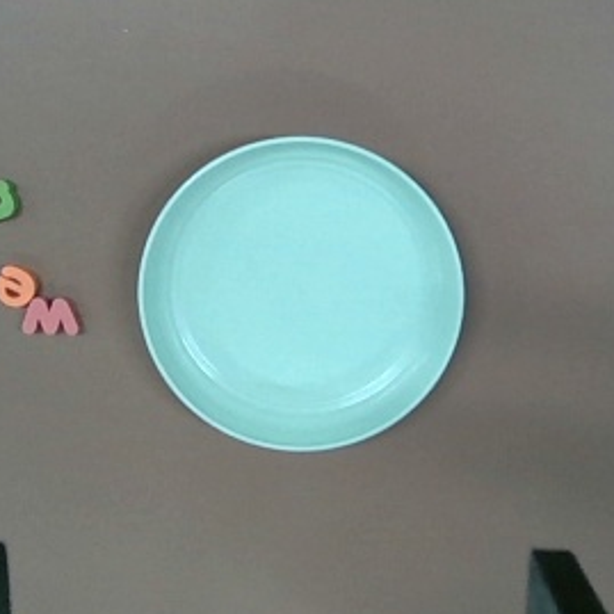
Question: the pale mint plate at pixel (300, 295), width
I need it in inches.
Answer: 7.8 inches

